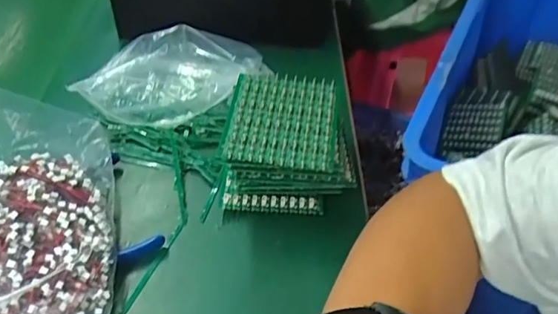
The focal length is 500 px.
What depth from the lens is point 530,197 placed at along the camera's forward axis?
29.9 cm

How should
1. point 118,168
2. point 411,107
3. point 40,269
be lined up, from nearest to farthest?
point 40,269 → point 118,168 → point 411,107

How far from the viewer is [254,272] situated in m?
0.36

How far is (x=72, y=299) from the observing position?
0.32 m

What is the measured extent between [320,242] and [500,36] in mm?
684

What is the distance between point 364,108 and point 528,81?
334 millimetres

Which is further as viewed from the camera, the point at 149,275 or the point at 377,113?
the point at 377,113

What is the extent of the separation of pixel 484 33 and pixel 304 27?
0.35m

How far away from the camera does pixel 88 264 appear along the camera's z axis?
33.0 centimetres

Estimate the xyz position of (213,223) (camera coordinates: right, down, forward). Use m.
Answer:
(-0.052, 0.052, 0.392)

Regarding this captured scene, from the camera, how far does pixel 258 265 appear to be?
36.6cm

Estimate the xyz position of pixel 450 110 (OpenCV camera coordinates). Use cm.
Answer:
(26.6, -7.3, 76.9)

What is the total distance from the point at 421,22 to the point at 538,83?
46.0 cm

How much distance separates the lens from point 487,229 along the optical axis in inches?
12.22

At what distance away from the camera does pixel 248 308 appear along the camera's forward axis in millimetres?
339

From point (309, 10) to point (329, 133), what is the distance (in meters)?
0.33

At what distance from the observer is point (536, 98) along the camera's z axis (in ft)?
2.69

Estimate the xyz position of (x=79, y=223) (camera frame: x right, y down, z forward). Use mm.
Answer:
(-134, 44, 336)

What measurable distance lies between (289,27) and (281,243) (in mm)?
428

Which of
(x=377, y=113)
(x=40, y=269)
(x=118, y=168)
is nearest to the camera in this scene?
(x=40, y=269)

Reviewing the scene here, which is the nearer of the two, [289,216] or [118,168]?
[289,216]

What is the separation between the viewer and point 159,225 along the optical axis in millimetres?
388

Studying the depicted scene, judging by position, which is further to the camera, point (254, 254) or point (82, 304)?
point (254, 254)
